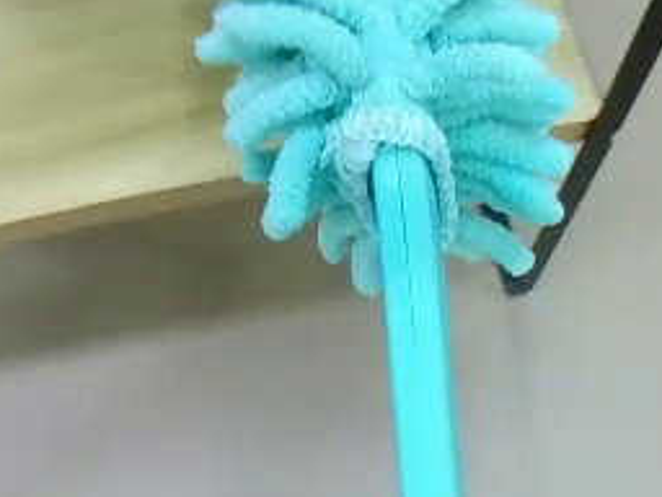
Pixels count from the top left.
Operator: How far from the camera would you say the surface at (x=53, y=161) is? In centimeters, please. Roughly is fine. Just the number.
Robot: 29
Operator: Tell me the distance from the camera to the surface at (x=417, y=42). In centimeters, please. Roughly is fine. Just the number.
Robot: 15
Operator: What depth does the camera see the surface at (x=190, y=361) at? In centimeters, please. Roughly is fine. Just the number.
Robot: 43
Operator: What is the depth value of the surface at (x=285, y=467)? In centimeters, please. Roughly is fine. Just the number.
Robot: 41
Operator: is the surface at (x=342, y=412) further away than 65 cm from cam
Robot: No
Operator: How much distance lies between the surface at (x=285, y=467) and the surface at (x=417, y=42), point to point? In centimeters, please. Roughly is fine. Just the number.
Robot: 29
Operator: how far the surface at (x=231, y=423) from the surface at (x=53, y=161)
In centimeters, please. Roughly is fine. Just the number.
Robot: 17
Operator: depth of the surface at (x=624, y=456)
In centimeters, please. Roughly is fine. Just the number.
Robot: 41
